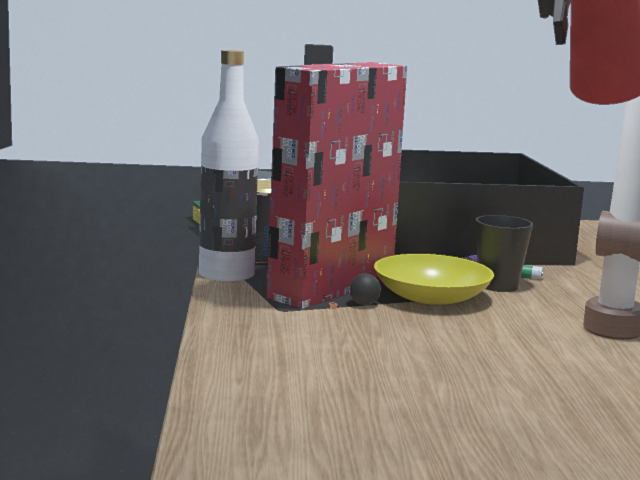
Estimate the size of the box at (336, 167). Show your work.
Real size ~ 29.6 cm
Edges: (332, 298), (341, 63)
Apparent size = sqrt((341 - 332)**2 + (298 - 63)**2) = 235 px
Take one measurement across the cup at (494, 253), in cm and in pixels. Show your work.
Real size ~ 6.3 cm
Edges: (477, 253), (525, 253)
Apparent size = 525 - 477 = 48 px
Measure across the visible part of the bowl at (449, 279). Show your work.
Real size ~ 15.0 cm
Edges: (380, 279), (491, 279)
Apparent size = 491 - 380 = 111 px
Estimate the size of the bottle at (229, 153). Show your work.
Real size ~ 30.2 cm
Edges: (227, 280), (232, 50)
Apparent size = sqrt((232 - 227)**2 + (280 - 50)**2) = 230 px
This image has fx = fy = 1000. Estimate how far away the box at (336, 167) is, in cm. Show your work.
Distance from the camera = focal length * real size / apparent size = 1000 * 29.6 / 235 = 126.0 cm
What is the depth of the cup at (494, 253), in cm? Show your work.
Distance from the camera = focal length * real size / apparent size = 1000 * 6.3 / 48 = 131.2 cm
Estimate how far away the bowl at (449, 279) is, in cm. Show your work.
Distance from the camera = focal length * real size / apparent size = 1000 * 15.0 / 111 = 135.1 cm
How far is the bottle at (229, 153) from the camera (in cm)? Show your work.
Distance from the camera = focal length * real size / apparent size = 1000 * 30.2 / 230 = 131.3 cm
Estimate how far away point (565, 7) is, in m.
0.818
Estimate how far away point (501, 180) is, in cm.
176.8
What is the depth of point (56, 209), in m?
4.773
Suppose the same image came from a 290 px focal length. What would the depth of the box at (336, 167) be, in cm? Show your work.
Distance from the camera = focal length * real size / apparent size = 290 * 29.6 / 235 = 36.5 cm
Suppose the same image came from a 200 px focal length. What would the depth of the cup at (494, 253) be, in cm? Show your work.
Distance from the camera = focal length * real size / apparent size = 200 * 6.3 / 48 = 26.2 cm
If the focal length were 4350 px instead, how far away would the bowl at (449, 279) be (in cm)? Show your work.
Distance from the camera = focal length * real size / apparent size = 4350 * 15.0 / 111 = 587.8 cm
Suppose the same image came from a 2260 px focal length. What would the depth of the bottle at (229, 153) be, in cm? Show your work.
Distance from the camera = focal length * real size / apparent size = 2260 * 30.2 / 230 = 296.7 cm
